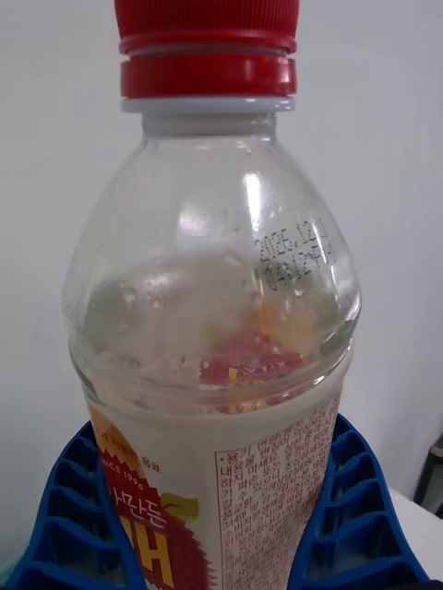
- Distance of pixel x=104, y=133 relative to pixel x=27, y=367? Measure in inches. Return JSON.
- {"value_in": 6.2}
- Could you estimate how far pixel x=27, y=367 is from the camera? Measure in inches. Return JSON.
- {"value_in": 9.2}
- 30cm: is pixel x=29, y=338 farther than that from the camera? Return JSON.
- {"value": false}
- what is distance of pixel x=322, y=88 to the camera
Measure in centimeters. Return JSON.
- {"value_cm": 36.0}
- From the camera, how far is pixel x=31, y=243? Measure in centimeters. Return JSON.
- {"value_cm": 21.6}
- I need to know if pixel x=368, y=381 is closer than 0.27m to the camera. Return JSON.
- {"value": false}
